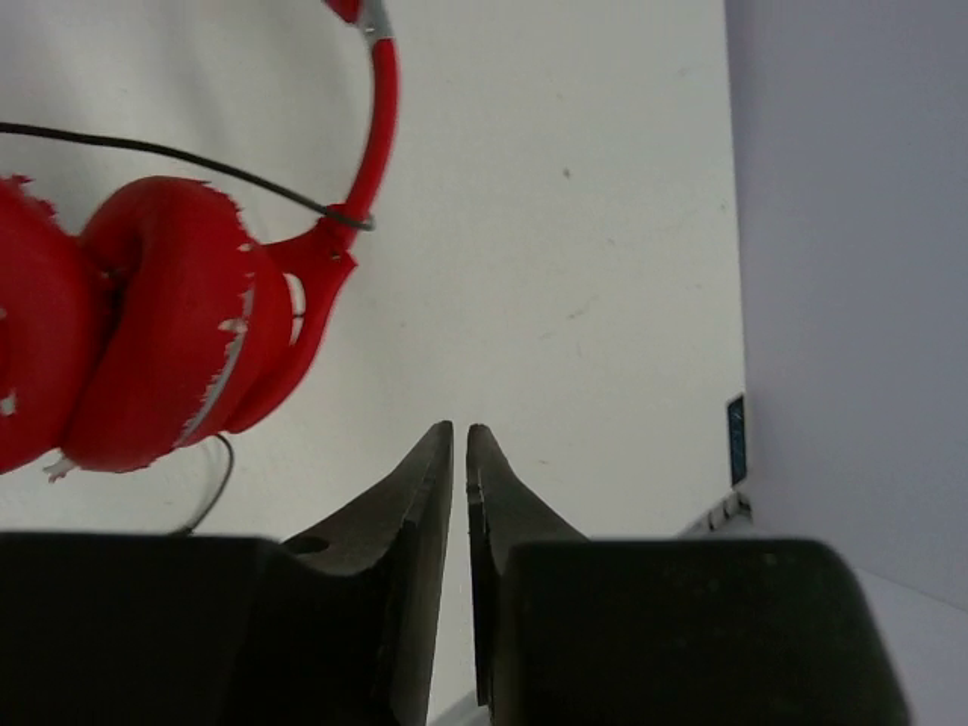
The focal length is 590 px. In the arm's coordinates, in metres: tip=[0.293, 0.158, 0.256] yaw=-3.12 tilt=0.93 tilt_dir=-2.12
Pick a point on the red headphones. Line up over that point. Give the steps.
Red headphones: at (152, 318)
Going straight down, the gripper lands at: (233, 348)
Offset right in the picture ≈ -0.060 m
Offset up in the picture ≈ 0.029 m
Picture right, in the arm's axes = (cos(yaw), sin(yaw)) = (cos(-3.12), sin(-3.12)) = (-1.000, -0.022)
Picture up, in the arm's axes = (-sin(yaw), cos(yaw)) = (0.022, -1.000)
Move = offset right * picture right + offset up * picture up = -0.060 * (-1.000, -0.022) + 0.029 * (0.022, -1.000) = (0.061, -0.028) m
Goal = tip + move = (0.293, 0.158) + (0.061, -0.028) = (0.354, 0.130) m
Distance to move = sqrt(0.061^2 + (-0.028)^2) = 0.067 m
Lined up to begin with (within 0.02 m)? 0.067 >= 0.02, so no
